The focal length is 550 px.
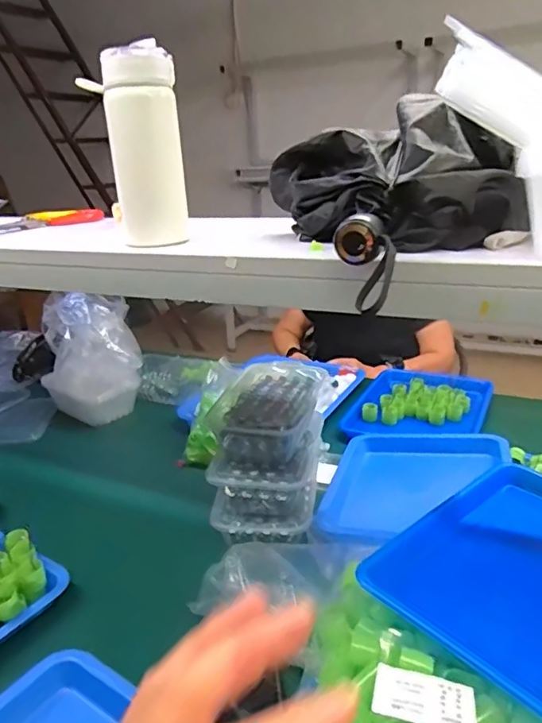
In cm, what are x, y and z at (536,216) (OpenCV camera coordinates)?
(19.7, -10.8, 40.4)

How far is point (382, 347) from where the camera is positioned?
5.843 feet

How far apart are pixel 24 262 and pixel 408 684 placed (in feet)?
1.995

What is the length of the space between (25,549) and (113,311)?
627 mm

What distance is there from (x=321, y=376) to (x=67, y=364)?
2.076 ft

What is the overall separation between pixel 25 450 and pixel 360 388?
0.691 meters

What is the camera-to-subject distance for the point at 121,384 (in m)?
1.172

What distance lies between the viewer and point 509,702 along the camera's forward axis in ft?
1.607

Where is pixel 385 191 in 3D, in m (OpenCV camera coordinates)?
(0.100, -0.148, 0.475)

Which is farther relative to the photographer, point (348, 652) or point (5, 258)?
point (5, 258)

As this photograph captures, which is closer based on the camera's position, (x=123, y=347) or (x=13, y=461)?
(x=13, y=461)

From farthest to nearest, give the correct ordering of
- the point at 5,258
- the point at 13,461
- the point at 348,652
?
the point at 13,461
the point at 5,258
the point at 348,652

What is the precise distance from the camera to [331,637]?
21.84 inches

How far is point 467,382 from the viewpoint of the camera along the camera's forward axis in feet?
3.831

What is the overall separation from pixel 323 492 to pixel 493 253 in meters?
0.472

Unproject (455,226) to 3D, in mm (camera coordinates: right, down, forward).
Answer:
(163, -119, 481)

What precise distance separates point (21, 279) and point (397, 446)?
0.671m

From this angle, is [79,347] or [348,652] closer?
[348,652]

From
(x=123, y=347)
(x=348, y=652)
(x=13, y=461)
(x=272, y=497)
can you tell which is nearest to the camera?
(x=348, y=652)

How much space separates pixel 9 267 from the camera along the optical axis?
2.217ft

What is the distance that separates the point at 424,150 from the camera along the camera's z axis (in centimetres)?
50.0

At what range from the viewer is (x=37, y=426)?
115.0 centimetres

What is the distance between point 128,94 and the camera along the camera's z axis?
0.536m
